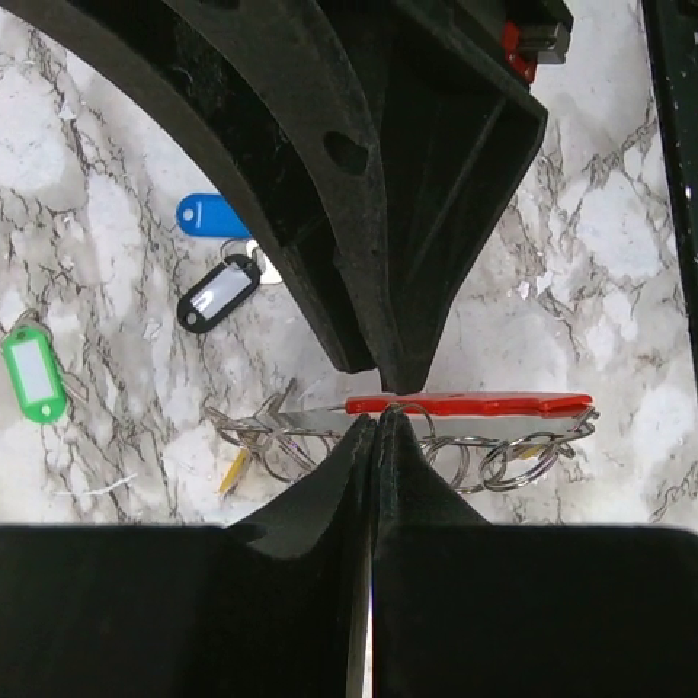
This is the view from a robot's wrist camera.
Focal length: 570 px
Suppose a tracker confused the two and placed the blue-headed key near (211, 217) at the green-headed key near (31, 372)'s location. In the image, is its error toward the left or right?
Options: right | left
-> left
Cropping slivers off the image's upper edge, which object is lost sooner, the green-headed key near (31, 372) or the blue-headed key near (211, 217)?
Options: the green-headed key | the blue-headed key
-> the blue-headed key
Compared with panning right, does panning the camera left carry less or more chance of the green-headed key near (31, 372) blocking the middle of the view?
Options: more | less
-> more
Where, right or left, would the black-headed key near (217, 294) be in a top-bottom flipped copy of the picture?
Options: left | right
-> left
